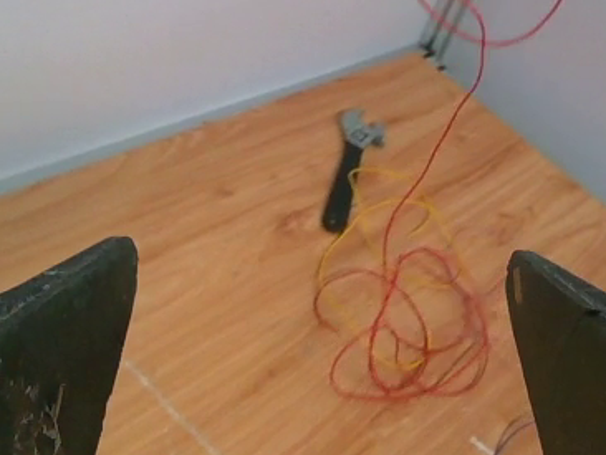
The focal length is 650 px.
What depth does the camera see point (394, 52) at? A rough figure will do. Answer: around 90 cm
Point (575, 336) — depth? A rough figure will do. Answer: around 11 cm
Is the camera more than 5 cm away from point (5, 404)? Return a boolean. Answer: true
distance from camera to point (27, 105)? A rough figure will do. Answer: around 55 cm
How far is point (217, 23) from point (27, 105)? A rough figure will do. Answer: around 20 cm
